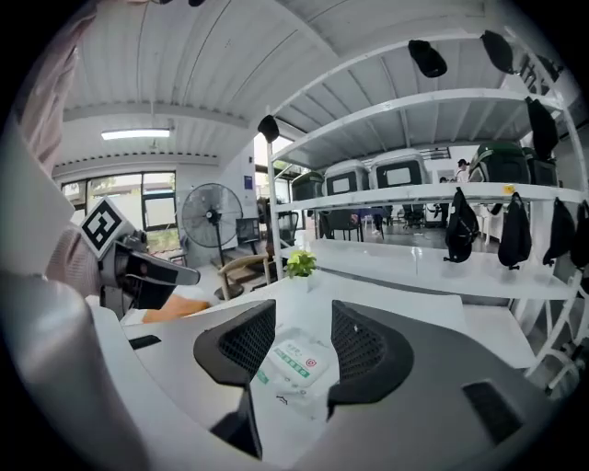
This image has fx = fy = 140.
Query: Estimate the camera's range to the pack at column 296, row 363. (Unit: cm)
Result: roughly 19.4 centimeters
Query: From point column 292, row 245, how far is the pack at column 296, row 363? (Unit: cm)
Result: roughly 129.2 centimeters
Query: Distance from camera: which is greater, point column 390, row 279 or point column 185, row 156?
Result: point column 185, row 156
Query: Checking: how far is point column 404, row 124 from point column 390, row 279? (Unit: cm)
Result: roughly 84.4 centimeters
